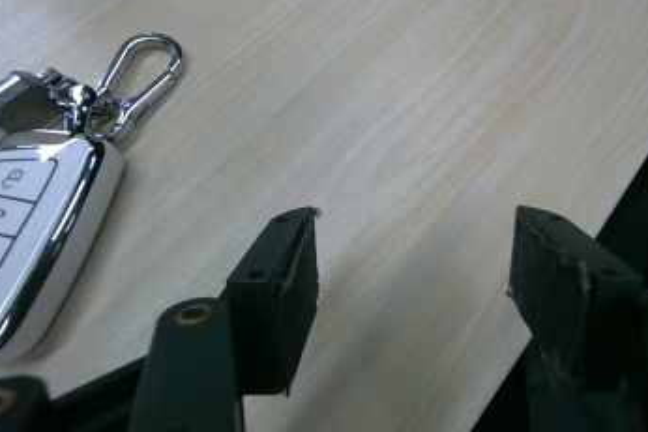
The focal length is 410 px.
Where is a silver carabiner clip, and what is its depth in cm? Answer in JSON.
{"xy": [120, 109], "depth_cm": 13.4}
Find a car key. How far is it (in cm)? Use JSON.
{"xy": [55, 167], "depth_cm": 11.6}
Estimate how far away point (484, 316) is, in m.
0.121
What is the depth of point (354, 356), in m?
0.115
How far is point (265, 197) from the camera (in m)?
0.131
